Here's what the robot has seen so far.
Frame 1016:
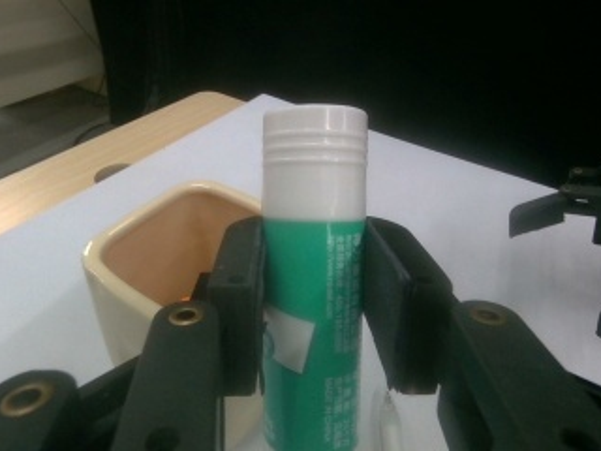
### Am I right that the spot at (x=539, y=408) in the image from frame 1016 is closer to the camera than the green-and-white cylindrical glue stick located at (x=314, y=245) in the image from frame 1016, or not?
yes

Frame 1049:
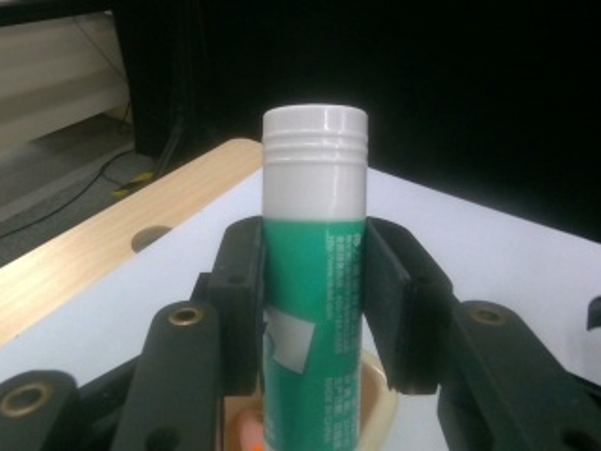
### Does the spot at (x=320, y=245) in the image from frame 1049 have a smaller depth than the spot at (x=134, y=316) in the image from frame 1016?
yes

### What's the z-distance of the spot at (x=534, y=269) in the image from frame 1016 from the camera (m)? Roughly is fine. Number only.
0.36

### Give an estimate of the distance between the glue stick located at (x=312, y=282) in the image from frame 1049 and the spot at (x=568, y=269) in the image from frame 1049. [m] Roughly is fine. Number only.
0.41

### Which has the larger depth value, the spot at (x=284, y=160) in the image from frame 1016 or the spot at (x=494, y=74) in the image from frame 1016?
spot at (x=494, y=74) in the image from frame 1016

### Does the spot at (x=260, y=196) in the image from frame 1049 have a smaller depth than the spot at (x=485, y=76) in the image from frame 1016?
yes

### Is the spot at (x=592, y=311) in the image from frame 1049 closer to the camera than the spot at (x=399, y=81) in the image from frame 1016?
yes

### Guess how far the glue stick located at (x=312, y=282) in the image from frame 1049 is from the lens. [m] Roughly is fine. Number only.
0.09

